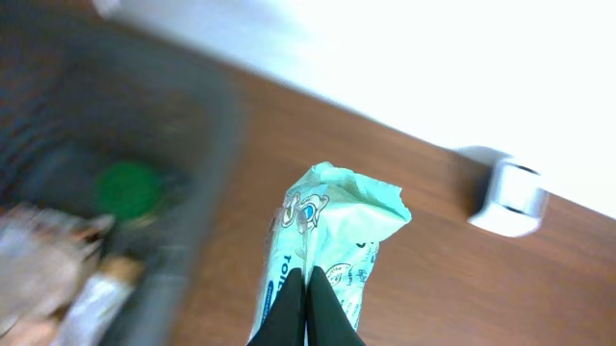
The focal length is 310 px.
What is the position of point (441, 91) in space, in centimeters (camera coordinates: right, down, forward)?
(21.9, -13.7, 51.8)

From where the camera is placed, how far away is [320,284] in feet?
0.268

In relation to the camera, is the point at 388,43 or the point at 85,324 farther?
the point at 388,43

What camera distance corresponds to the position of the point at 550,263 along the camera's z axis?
0.614 metres

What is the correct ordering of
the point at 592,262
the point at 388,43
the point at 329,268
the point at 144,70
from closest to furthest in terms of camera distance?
the point at 329,268
the point at 388,43
the point at 144,70
the point at 592,262

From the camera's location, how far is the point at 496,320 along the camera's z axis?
0.546 m

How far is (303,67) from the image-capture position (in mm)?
566

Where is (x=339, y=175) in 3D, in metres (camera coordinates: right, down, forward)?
(0.011, 0.001, 0.121)

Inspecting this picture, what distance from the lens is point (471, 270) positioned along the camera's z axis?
568mm

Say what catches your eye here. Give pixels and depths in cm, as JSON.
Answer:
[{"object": "mint-green packet", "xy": [336, 226], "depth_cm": 11.0}, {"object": "grey basket", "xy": [208, 135], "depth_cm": 53.7}]

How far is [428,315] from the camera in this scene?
52.1 centimetres

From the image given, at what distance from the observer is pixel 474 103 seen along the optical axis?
519 millimetres

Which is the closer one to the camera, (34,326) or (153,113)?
(34,326)

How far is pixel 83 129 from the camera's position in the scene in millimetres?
483

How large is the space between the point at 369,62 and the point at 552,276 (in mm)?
547

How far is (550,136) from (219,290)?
600 millimetres

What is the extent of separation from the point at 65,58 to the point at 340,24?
458 millimetres

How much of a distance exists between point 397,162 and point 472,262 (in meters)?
0.230
